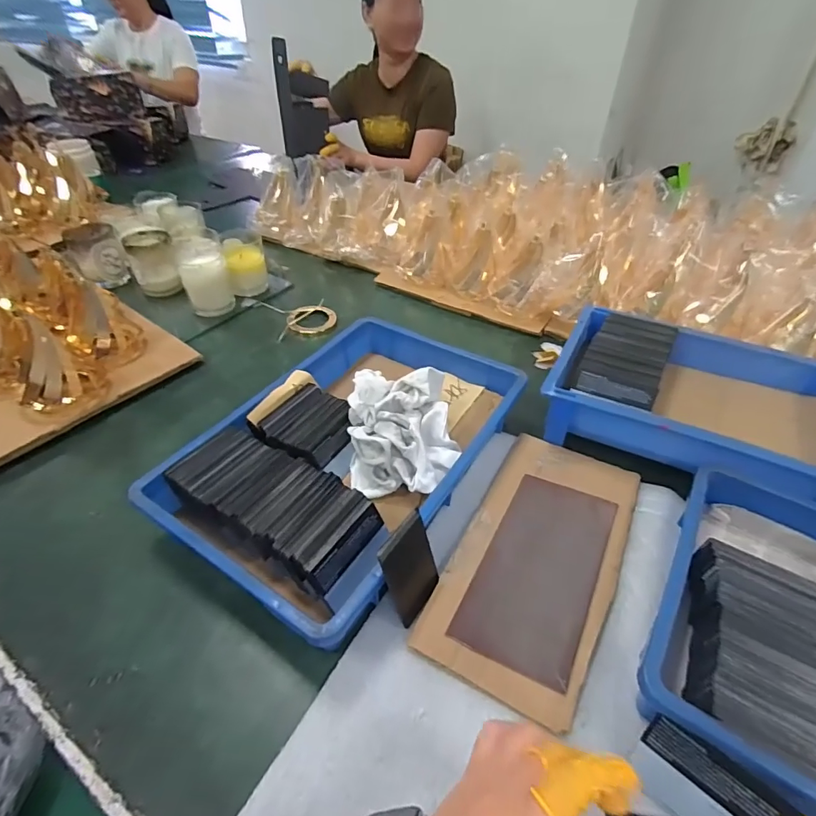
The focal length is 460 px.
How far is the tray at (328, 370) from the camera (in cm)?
49.7
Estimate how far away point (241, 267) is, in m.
0.763
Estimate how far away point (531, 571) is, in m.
0.425
